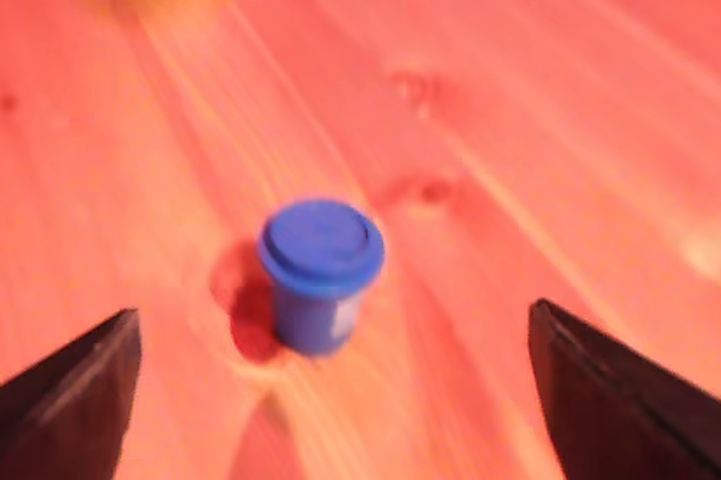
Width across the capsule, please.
About 33 millimeters

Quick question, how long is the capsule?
About 48 millimeters

